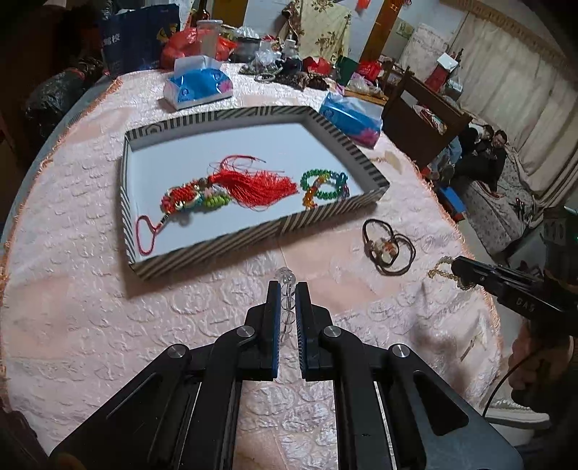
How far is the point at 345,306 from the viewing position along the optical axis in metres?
0.216

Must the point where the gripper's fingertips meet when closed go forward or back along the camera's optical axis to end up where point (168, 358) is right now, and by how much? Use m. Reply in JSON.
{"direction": "back", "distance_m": 0.070}

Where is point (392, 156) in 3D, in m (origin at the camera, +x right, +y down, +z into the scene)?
(0.225, -0.169, 0.409)

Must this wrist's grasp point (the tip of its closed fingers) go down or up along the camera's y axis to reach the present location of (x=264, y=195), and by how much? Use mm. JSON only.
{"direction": "up", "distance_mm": 85}

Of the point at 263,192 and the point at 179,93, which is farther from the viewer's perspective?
the point at 179,93

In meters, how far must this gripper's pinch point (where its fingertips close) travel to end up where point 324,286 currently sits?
0.102

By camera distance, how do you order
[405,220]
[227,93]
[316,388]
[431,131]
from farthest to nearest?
1. [431,131]
2. [227,93]
3. [405,220]
4. [316,388]

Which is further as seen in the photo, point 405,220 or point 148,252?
point 405,220

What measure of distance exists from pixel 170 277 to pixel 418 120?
1.002 meters

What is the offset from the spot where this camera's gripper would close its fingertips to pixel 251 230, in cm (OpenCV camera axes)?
(-3.0, -4.1, 7.0)

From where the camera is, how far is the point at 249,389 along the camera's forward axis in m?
0.154

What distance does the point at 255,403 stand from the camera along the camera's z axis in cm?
14.7

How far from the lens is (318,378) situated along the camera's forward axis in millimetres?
66

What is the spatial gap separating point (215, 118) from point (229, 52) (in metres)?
0.517

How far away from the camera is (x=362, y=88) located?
1.693 m

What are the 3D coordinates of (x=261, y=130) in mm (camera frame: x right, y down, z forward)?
(-42, -181, 348)

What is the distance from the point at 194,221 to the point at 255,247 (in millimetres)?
74

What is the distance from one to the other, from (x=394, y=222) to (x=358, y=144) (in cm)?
19.4

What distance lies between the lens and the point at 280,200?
0.270 m

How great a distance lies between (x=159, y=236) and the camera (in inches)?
8.18

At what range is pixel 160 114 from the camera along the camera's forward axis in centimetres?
33.3

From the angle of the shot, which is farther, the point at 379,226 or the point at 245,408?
the point at 379,226

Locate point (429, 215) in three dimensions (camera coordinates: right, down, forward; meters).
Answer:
(0.258, -0.039, 0.339)

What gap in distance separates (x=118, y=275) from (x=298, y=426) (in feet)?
0.729

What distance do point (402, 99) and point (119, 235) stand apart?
110.9 centimetres

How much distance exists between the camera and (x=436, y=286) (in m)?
0.257

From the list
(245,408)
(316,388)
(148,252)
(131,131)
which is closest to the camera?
(245,408)
